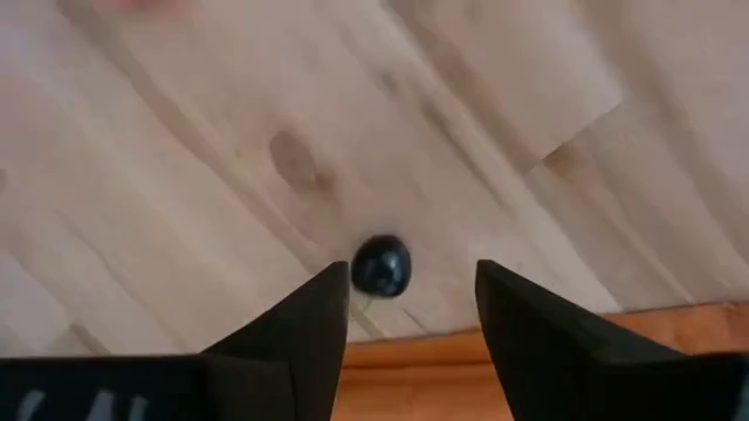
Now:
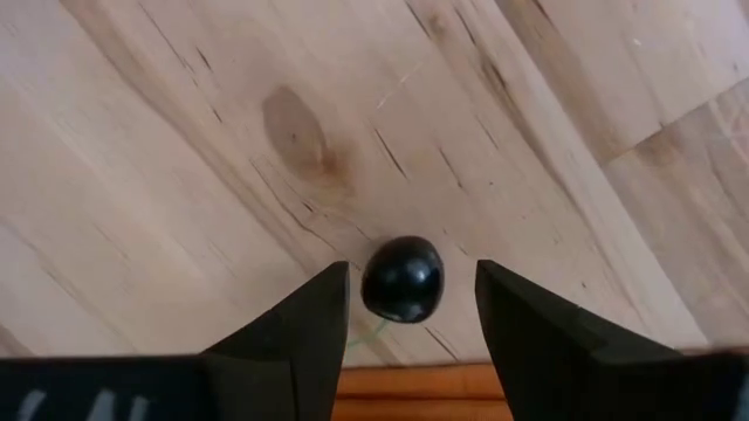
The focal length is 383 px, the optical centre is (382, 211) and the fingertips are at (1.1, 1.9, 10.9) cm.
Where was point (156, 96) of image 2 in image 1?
[193, 142]
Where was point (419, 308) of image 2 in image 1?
[394, 290]
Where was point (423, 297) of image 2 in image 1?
[396, 281]
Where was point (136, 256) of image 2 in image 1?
[178, 262]
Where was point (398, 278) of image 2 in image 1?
[376, 267]
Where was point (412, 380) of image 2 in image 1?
[395, 350]
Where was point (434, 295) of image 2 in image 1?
[405, 279]
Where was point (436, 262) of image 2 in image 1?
[405, 253]
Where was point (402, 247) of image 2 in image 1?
[377, 243]
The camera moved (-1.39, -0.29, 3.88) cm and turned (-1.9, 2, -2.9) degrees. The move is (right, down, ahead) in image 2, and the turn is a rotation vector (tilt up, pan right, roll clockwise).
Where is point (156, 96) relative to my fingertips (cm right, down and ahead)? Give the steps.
Match in image 1: (193, 142)
Lens distortion: small
Corrected for the turn = (193, 142) rotated by (1.9, -2, 2.9) degrees = (179, 117)
Shift in x = 179 - 156 = 23 px
Pixels from centre = 179 - 382 = -203 px
Depth = (focal length * move right - pixels from centre * move ahead) / shift = (383 * (-1.39) - (-203) * 3.88) / 23 = (-532.37 - (-787.64)) / 23 = 255.27 / 23 = 11.1 cm
Right of the camera = (x - centre x) * depth / focal length = (156 - 382) * 11.1 / 383 = -6.5 cm
Down from the camera = (y - centre y) * depth / focal length = (96 - 211) * 11.1 / 383 = -3.3 cm
From the fingertips = (right, down, depth) - fingertips = (-6.5, -3.3, 11.1) - (1.1, 1.9, 10.9) = (-7.6, -5.2, 0.2) cm
Between the fingers? no
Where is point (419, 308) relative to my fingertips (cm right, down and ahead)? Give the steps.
Match in image 1: (394, 290)
Lens distortion: small
Corrected for the turn = (394, 290) rotated by (1.9, -2, 2.9) degrees = (377, 277)
Shift in x = 377 - 419 = -42 px
Pixels from centre = 377 - 382 = -5 px
Depth = (focal length * move right - pixels from centre * move ahead) / shift = (383 * (-1.39) - (-5) * 3.88) / (-42) = (-532.37 - (-19.4)) / (-42) = -512.97 / (-42) = 12.2 cm
Right of the camera = (x - centre x) * depth / focal length = (419 - 382) * 12.2 / 383 = 1.2 cm
Down from the camera = (y - centre y) * depth / focal length = (308 - 211) * 12.2 / 383 = 3.1 cm
From the fingertips = (right, down, depth) - fingertips = (1.2, 3.1, 12.2) - (1.1, 1.9, 10.9) = (0.1, 1.2, 1.3) cm
Between the fingers? maybe
